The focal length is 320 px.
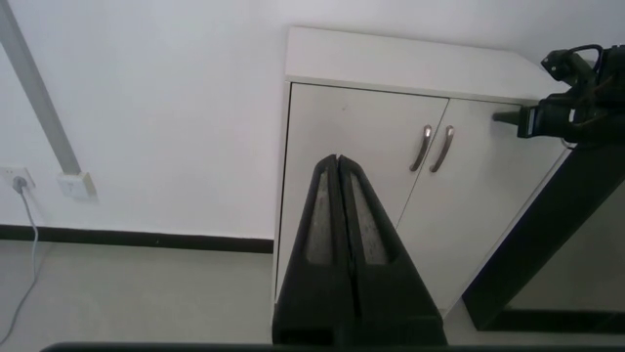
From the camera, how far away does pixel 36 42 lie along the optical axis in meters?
0.63

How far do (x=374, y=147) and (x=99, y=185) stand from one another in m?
0.77

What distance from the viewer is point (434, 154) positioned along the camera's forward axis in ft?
1.70

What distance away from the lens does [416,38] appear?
65.5cm

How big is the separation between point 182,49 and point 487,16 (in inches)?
24.40

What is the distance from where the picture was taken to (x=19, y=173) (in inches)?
32.65

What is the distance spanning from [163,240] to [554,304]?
44.75 inches

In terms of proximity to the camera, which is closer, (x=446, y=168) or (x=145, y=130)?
(x=446, y=168)

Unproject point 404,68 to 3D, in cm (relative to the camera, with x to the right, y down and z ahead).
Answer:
(14.5, -17.3, 49.7)

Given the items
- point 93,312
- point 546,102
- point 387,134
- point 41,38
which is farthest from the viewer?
point 93,312

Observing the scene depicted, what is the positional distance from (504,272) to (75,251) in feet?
4.03

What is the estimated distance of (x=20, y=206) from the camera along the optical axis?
2.945 ft

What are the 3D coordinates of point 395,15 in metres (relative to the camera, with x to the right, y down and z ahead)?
(0.164, -0.324, 0.625)

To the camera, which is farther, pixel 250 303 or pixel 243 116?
pixel 250 303

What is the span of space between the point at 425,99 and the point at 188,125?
0.54 meters

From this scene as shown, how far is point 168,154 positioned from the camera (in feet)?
2.63

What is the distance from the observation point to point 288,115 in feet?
1.45

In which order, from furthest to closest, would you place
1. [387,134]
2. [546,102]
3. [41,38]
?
[41,38]
[387,134]
[546,102]

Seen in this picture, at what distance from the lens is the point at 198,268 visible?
3.189 feet

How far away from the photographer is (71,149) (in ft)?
2.57

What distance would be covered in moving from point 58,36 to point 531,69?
911 mm

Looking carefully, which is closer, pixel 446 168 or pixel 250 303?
pixel 446 168

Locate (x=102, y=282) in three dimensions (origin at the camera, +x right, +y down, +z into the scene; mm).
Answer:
(-606, 295, 915)
